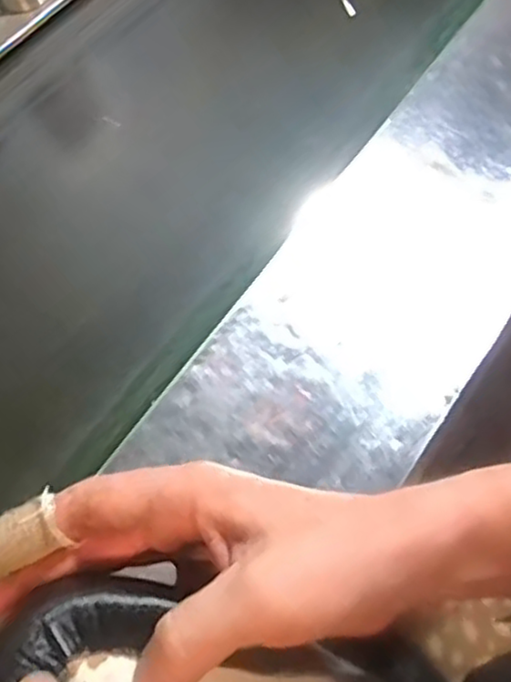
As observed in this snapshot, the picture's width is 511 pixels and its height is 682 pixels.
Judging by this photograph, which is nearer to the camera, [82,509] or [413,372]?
[82,509]

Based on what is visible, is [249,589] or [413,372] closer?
[249,589]

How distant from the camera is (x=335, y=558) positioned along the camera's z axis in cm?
26.0

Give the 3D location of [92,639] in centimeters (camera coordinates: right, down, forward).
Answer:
(-5.7, 10.4, 25.8)

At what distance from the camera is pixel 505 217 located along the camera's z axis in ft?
2.500

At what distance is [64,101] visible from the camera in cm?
95.9

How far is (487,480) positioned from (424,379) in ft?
1.252

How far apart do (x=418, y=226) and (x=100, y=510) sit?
58.2cm

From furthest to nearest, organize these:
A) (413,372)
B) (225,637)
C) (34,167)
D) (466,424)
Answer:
(466,424), (34,167), (413,372), (225,637)

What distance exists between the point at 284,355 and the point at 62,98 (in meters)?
0.528

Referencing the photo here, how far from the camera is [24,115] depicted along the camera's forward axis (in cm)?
91.5

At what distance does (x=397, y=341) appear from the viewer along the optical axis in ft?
2.307

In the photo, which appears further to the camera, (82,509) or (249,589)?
(82,509)

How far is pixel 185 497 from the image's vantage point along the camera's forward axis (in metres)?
0.271

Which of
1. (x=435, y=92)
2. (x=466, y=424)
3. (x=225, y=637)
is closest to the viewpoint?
(x=225, y=637)

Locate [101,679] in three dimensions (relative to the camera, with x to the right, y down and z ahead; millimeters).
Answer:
(-53, 117, 257)

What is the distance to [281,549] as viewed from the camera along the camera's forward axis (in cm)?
25.5

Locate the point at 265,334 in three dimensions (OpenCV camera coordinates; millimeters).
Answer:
(10, -8, 695)

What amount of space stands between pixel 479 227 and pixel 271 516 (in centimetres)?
58.2

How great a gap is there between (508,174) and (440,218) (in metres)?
0.095

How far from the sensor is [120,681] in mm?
259

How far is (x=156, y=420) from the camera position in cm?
64.5

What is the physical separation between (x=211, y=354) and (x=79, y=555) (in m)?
0.404
